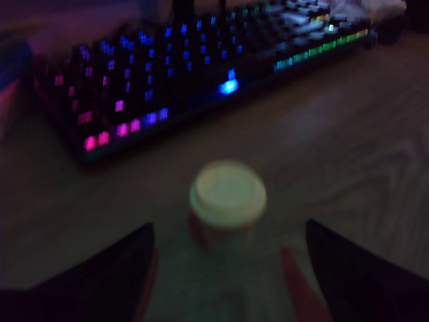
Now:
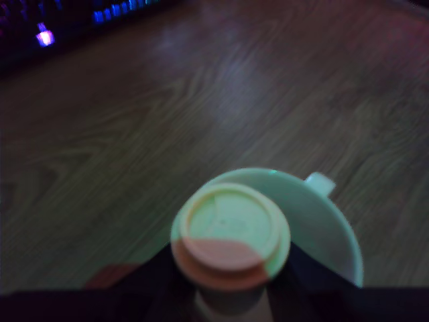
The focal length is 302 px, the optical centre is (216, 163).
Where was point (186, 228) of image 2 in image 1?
moved
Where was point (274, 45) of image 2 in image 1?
out of view
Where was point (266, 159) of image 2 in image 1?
out of view
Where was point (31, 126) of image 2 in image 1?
hidden
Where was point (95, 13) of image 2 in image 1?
[279, 62]
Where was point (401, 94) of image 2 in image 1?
out of view
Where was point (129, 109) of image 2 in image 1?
[358, 175]
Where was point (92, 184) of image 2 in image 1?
hidden
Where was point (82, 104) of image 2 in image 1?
[289, 166]
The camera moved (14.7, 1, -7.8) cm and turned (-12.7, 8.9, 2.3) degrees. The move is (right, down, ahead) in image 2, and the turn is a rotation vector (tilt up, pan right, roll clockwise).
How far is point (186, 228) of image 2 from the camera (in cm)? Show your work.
In image 1: it moved, so can't triangulate
Estimated depth ≈ 8.7 cm
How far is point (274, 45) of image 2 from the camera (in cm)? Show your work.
In image 1: out of view, so can't triangulate
Estimated depth ≈ 36.9 cm
